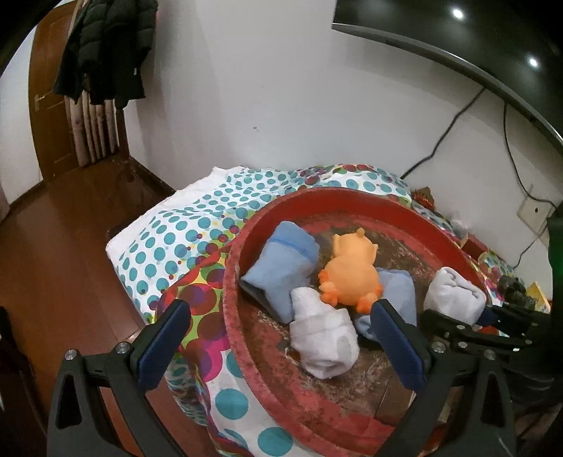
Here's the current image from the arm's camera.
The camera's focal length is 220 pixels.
The actual distance between point column 416, row 350 and point column 232, row 233 is close to 36.2 cm.
Checking point column 373, row 109 against point column 236, row 169, the farther from the camera turns out to be point column 236, row 169.
The z-distance from the camera to point column 416, row 350 is 6.2 cm.
